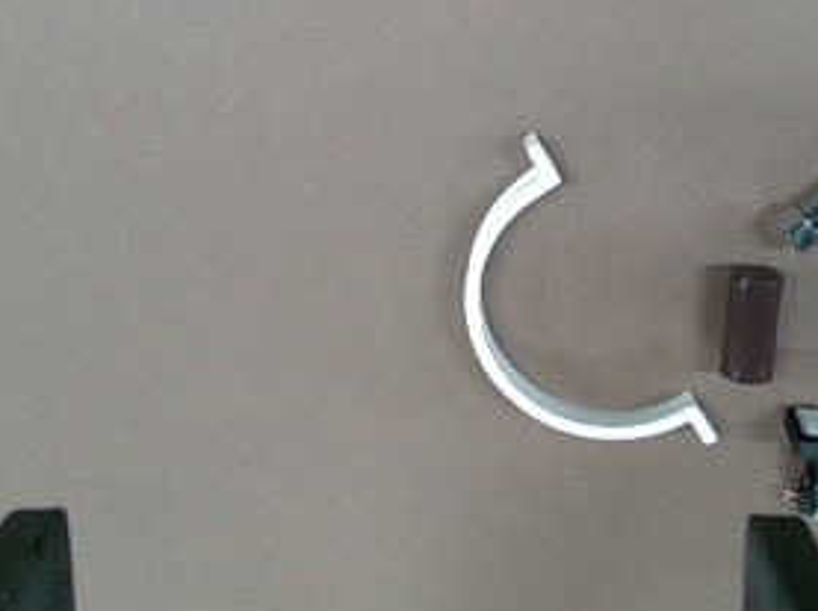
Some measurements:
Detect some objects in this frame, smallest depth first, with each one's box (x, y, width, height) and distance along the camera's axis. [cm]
1. dark brown cylinder: [721, 266, 65, 118], 62.1 cm
2. white curved plastic part: [464, 133, 254, 313], 64.3 cm

